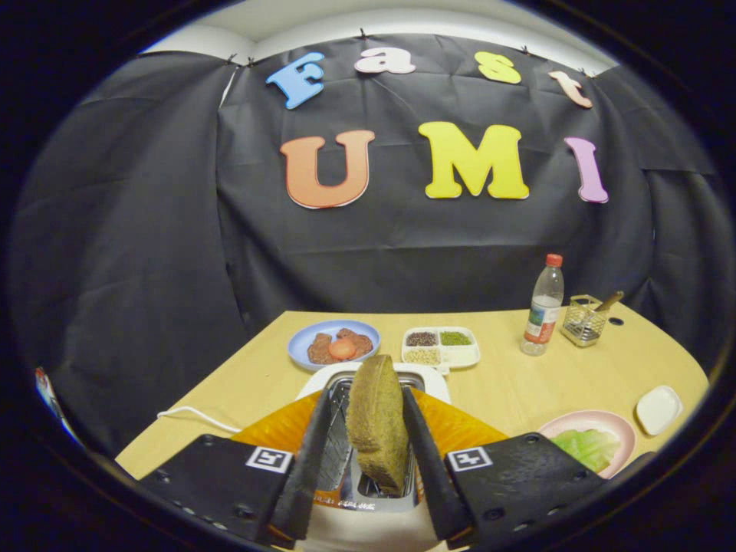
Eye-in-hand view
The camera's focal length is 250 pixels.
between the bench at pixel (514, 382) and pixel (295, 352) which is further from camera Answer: Pixel (295, 352).
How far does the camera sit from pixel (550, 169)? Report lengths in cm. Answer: 62.0 cm.
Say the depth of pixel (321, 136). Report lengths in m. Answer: 0.718 m.
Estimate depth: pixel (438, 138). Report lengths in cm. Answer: 67.2 cm.
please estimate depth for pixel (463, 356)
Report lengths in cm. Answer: 43.6 cm.
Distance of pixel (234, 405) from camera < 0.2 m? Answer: No.
